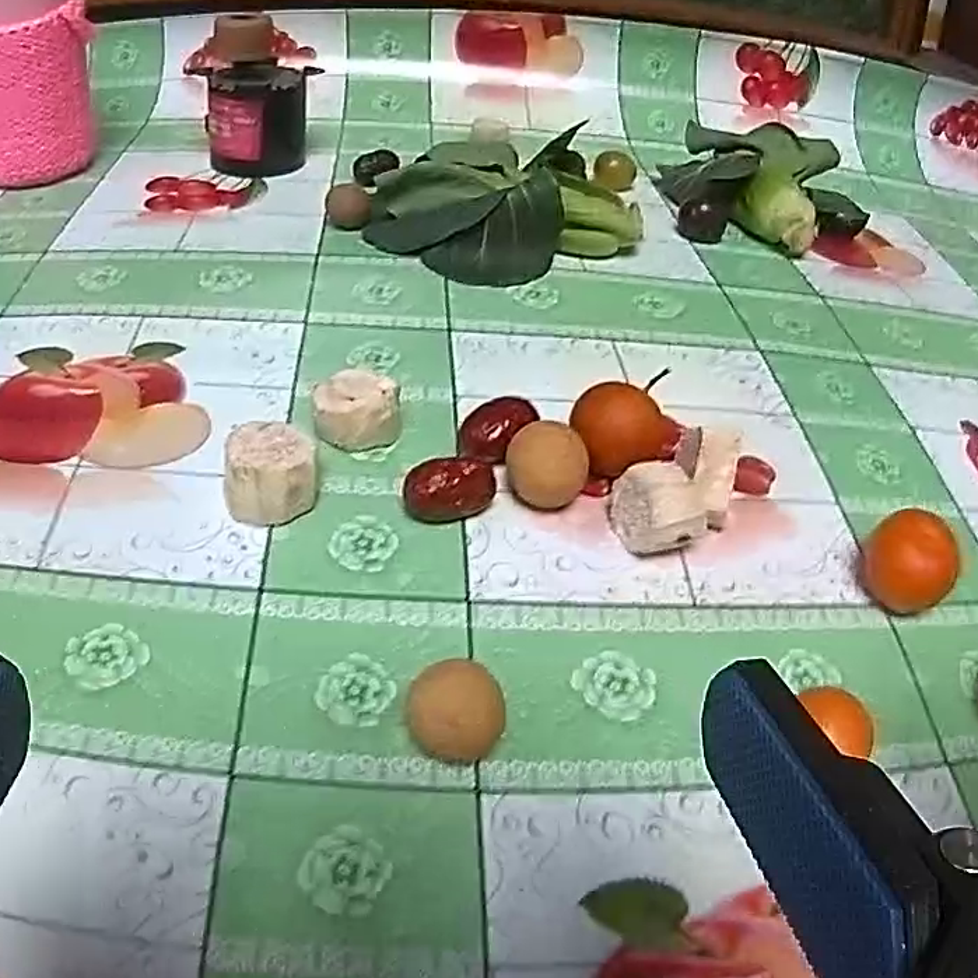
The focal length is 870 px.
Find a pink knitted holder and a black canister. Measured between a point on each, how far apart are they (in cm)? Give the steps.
Pink knitted holder: pixel (28, 109), depth ~ 43.3 cm
Black canister: pixel (253, 104), depth ~ 44.5 cm
Gap across the image ~ 12.8 cm
Depth gap = 44.5 - 43.3 = 1.2 cm
Total distance = sqrt(gap across the image**2 + depth gap**2) = sqrt(12.8**2 + 1.2**2) = 12.9 cm
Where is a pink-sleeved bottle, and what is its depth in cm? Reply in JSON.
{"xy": [21, 21], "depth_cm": 40.4}
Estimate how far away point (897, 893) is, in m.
0.061
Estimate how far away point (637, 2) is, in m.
1.135
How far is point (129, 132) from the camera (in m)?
0.539
